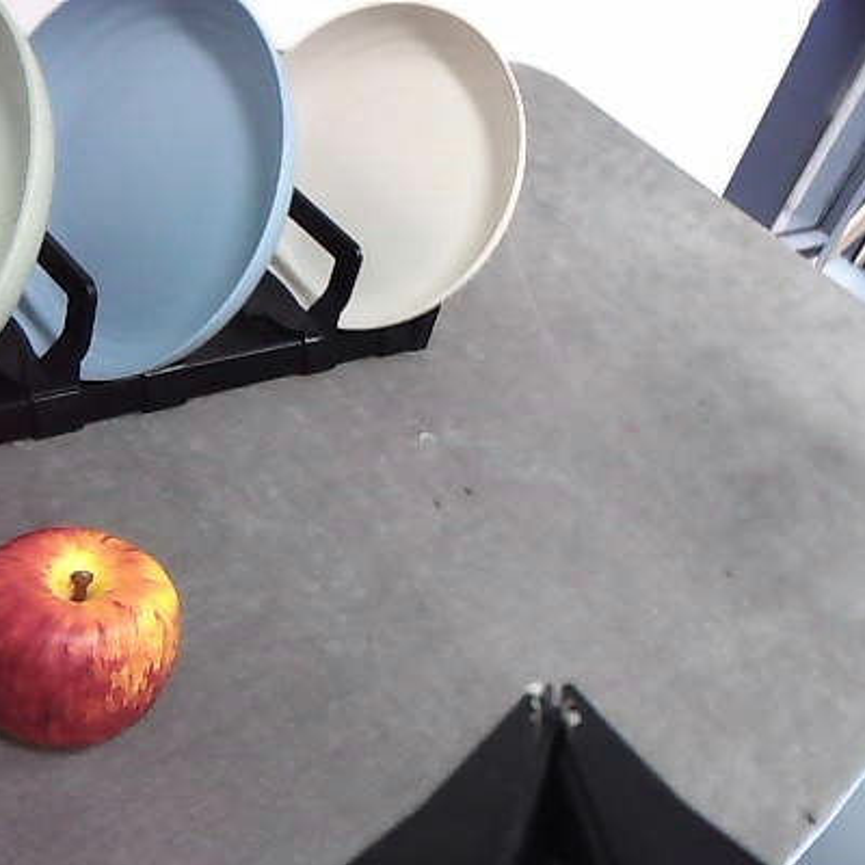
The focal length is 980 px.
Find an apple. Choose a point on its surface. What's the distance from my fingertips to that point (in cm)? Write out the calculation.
Where the fingertips would meet: pixel (551, 719), depth ~ 13.3 cm
Apple: pixel (68, 634), depth ~ 33.6 cm
Ahead = object depth - fingertip depth = 33.6 - 13.3 = 20.3 cm
Right of the fingertips ~ -16.5 cm
Down from the fingertips ~ 1.2 cm
Total distance = sqrt(ahead**2 + right**2 + down**2) = sqrt(20.3**2 + (-16.5)**2 + 1.2**2) = 26.2 cm
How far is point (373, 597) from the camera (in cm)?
47.5
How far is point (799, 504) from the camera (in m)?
0.682
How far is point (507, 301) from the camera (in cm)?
73.6
